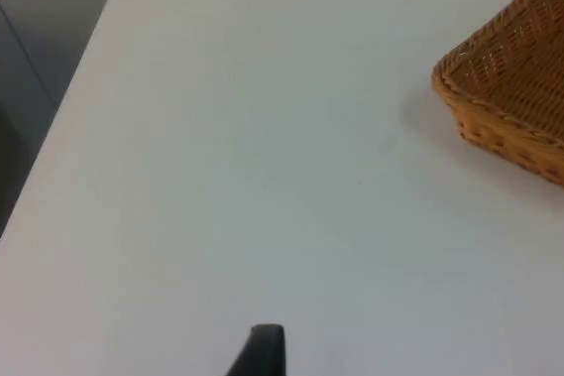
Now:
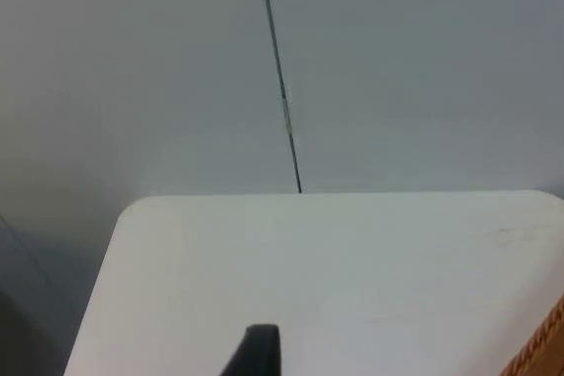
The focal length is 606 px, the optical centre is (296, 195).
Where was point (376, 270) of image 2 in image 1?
[356, 15]
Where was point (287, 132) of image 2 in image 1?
out of view
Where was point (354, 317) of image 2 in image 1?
[335, 47]
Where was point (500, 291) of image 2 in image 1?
[470, 22]
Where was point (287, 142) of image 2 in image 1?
out of view
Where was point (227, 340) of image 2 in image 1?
[218, 68]
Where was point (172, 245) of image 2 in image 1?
[164, 7]
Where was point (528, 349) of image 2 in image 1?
[491, 22]
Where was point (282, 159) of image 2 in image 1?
out of view
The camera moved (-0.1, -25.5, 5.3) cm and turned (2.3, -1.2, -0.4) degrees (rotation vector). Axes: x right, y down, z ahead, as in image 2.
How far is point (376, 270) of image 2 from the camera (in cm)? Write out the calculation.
Match in image 1: (356, 15)
Lens distortion: small
With the camera's turn undone = (356, 15) rotated by (-2.3, 1.2, 0.4) degrees = (369, 41)
Parallax in y = 41 − 270 = -229 px
Pixels from centre = 41 − 195 = -154 px
Depth = (focal length × move down − pixels from centre × move ahead) ÷ parallax = (606 × (-25.5) − (-154) × 5.3) ÷ (-229) = (-15453 − (-816.2)) ÷ (-229) = -14636.8 ÷ (-229) = 63.9 cm
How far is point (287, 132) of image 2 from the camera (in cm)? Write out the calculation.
Match in image 1: out of view, so can't triangulate
Depth ≈ 65.1 cm
